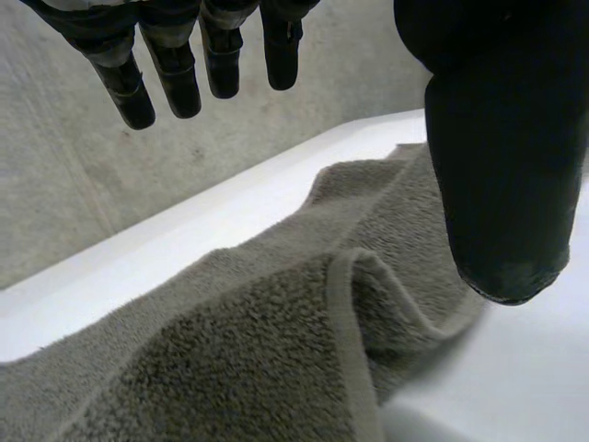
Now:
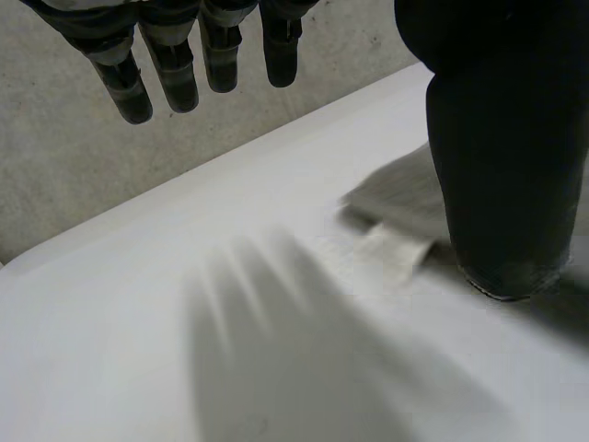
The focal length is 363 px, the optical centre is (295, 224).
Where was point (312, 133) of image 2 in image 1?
[117, 257]
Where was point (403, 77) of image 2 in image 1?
[226, 188]
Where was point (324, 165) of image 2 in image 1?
[106, 310]
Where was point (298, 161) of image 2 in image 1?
[84, 303]
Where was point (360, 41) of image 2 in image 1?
[181, 154]
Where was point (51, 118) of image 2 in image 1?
out of view
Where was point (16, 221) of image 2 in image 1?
out of view
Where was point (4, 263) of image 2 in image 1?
out of view
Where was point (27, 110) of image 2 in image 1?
out of view
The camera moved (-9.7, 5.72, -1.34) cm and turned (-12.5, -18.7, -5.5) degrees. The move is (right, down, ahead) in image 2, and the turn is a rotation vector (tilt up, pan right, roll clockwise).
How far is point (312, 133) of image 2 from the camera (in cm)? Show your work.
In image 1: (117, 257)
Lens distortion: small
Without the rotation = (117, 257) rotated by (12.5, 18.7, 5.5) degrees = (249, 167)
Disparity in x = 249 - 312 = -63 px
Pixels from centre = 249 - 295 = -46 px
Depth = (focal length * move right - pixels from centre * move ahead) / disparity = (363 * (-9.7) - (-46) * (-1.34)) / (-63) = (-3521.1 - 61.64) / (-63) = -3582.74 / (-63) = 56.9 cm
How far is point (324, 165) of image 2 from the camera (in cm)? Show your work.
In image 1: (106, 310)
Lens distortion: small
Without the rotation = (106, 310) rotated by (12.5, 18.7, 5.5) degrees = (239, 213)
Disparity in x = 239 - 324 = -85 px
Pixels from centre = 239 - 295 = -56 px
Depth = (focal length * move right - pixels from centre * move ahead) / disparity = (363 * (-9.7) - (-56) * (-1.34)) / (-85) = (-3521.1 - 75.04) / (-85) = -3596.14 / (-85) = 42.3 cm
